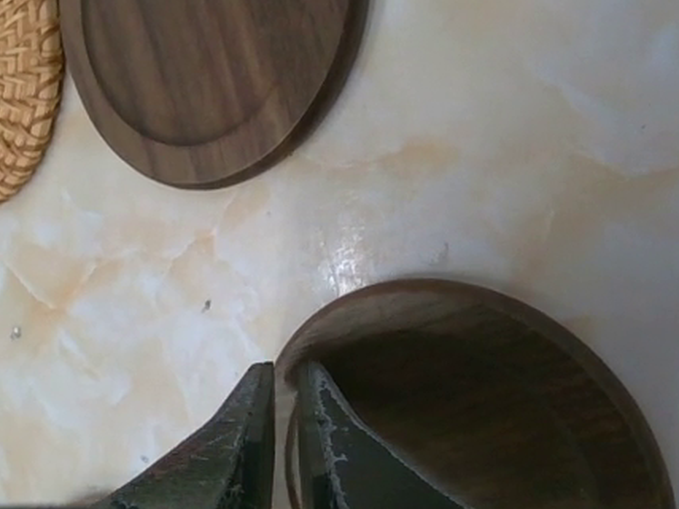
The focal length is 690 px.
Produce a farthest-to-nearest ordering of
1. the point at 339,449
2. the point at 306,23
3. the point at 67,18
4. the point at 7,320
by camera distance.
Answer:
the point at 7,320 → the point at 67,18 → the point at 306,23 → the point at 339,449

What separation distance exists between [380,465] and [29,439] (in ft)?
0.580

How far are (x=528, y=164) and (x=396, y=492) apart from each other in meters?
0.071

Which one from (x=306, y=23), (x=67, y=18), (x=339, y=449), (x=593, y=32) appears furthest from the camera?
(x=67, y=18)

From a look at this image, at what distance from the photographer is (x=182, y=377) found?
0.594 ft

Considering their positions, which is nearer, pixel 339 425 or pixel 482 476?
pixel 339 425

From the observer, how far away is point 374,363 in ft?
0.482

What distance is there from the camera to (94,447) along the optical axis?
0.205 meters

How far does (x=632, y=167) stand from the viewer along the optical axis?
0.390 feet

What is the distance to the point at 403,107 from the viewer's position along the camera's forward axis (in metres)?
0.139

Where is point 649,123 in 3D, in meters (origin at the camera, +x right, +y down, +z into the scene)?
(0.051, -0.022, 0.117)

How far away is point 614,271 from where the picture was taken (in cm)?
12.2

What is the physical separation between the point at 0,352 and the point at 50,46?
10.4 cm

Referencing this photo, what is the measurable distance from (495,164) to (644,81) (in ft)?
0.093

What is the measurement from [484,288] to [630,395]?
32 millimetres

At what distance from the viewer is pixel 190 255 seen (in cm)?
17.5

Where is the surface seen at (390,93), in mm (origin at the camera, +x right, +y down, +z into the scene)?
(10, -32, 140)

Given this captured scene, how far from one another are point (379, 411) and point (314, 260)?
1.43 inches

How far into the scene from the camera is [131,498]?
75 mm

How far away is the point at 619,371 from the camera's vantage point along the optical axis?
0.123 meters

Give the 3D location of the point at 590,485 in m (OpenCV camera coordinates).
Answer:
(0.046, 0.043, 0.127)

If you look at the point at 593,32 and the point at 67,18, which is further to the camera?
the point at 67,18
